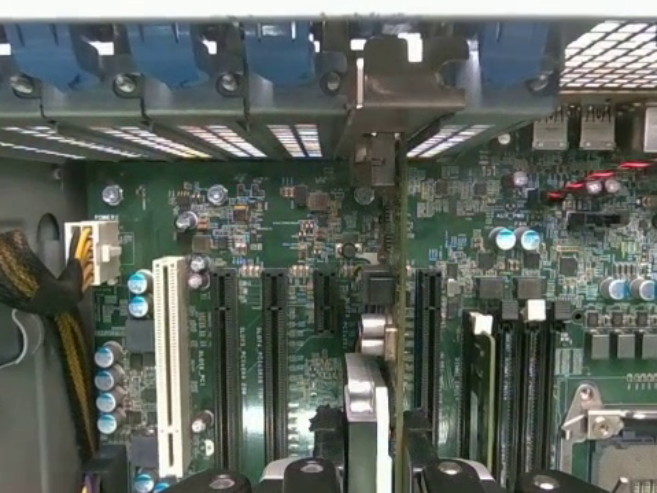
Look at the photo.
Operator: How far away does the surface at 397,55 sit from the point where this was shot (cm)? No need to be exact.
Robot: 10cm.
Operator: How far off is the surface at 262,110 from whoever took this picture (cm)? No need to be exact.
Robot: 11cm.
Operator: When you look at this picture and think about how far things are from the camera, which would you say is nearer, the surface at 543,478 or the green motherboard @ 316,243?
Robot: The surface at 543,478.
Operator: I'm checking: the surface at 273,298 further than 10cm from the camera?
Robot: Yes.
